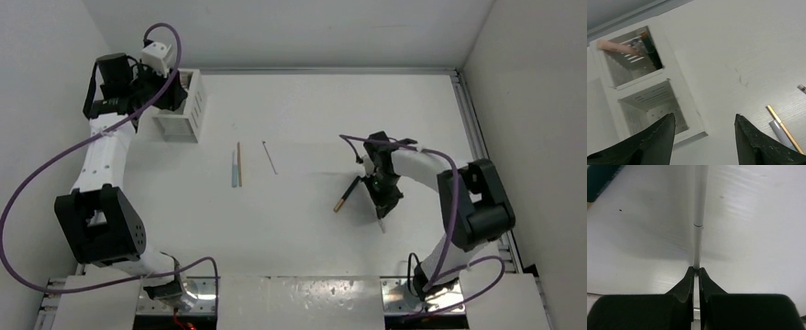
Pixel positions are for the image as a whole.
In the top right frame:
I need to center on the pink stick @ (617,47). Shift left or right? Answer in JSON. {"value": "left"}
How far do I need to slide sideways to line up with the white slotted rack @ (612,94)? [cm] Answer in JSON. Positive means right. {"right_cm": -13.1}
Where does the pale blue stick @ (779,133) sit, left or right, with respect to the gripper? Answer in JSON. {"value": "right"}
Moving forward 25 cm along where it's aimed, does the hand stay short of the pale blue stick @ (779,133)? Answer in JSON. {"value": false}
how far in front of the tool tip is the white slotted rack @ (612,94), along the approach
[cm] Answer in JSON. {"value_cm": 9.5}
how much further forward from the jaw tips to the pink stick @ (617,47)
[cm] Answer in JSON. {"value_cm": 16.4}
